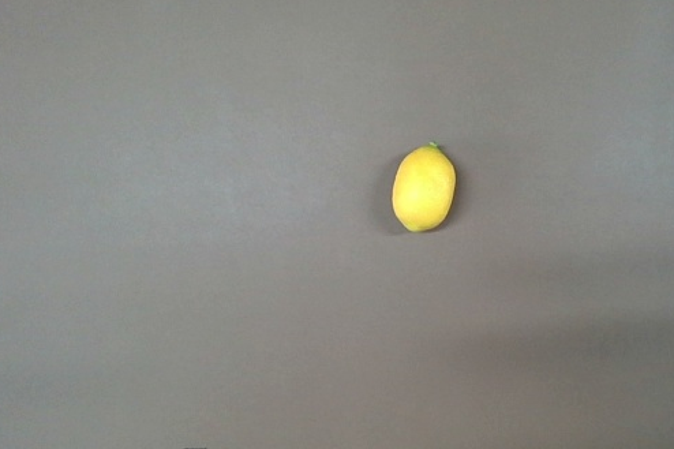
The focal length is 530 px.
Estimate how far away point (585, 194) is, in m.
0.577
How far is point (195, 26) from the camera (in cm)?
56.3
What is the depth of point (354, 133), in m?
0.574
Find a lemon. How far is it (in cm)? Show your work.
Pixel: (425, 184)
Edges: (415, 231), (432, 143)
Size in the image = √((432 - 415)² + (231 - 143)²) = 90 px
Physical size ≈ 9.2 cm
Depth = focal length × physical size / size in the image = 530 × 9.2 / 90 = 54.2 cm
